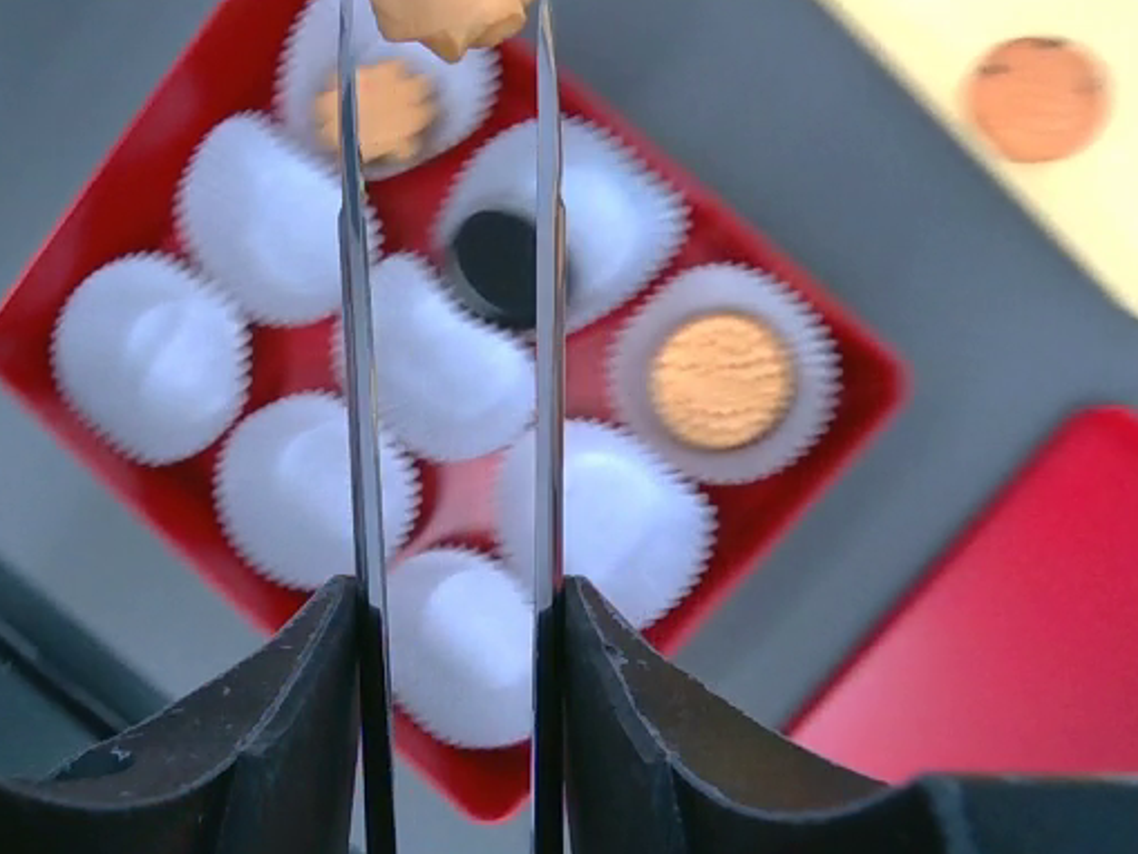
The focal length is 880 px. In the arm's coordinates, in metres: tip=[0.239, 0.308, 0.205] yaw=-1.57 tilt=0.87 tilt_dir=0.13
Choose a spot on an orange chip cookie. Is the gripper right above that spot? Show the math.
Orange chip cookie: at (392, 97)
Spot straight below the gripper: (537, 526)
Gap right in the image ≈ -0.054 m
Gap up in the image ≈ 0.153 m
Image right, in the arm's axes = (cos(yaw), sin(yaw)) = (cos(-1.57), sin(-1.57)) = (0.001, -1.000)
Image up, in the arm's axes = (-sin(yaw), cos(yaw)) = (1.000, 0.001)
Move = gap right × image right + gap up × image up = -0.054 × (0.001, -1.000) + 0.153 × (1.000, 0.001) = (0.153, 0.054) m
Target = tip + move = (0.239, 0.308) + (0.153, 0.054) = (0.392, 0.362) m
Length of the move = √(0.153² + 0.054²) = 0.162 m
Lined up (within 0.02 m)? 0.162 ≥ 0.02, so no
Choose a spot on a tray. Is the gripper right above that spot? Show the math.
Tray: at (119, 215)
Spot straight below the gripper: (537, 526)
Gap right in the image ≈ -0.149 m
Gap up in the image ≈ 0.109 m
Image right, in the arm's axes = (cos(yaw), sin(yaw)) = (cos(-1.57), sin(-1.57)) = (0.001, -1.000)
Image up, in the arm's axes = (-sin(yaw), cos(yaw)) = (1.000, 0.001)
Move = gap right × image right + gap up × image up = -0.149 × (0.001, -1.000) + 0.109 × (1.000, 0.001) = (0.109, 0.149) m
Target = tip + move = (0.239, 0.308) + (0.109, 0.149) = (0.348, 0.457) m
Length of the move = √(0.109² + 0.149²) = 0.185 m
Lined up (within 0.02 m)? 0.185 ≥ 0.02, so no
